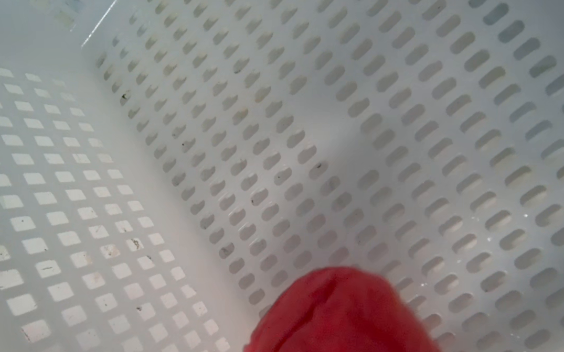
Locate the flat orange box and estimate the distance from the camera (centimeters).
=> No flat orange box in this image.
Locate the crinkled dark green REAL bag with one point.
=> Can't see any crinkled dark green REAL bag.
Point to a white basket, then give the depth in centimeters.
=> (359,103), 17.9 centimetres
